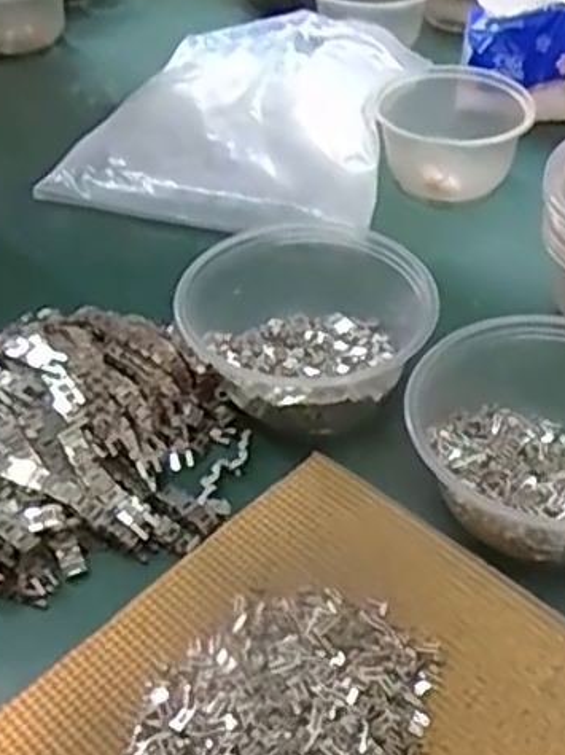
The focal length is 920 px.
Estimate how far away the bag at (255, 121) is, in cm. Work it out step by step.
Opposite edges: (45, 176), (369, 228)
Real span ≈ 25.5 cm
Apparent span = √((369 - 45)² + (228 - 176)²) = 328 px
Distance from the camera = focal length · real span / apparent span = 920 · 25.5 / 328 = 71.5 cm
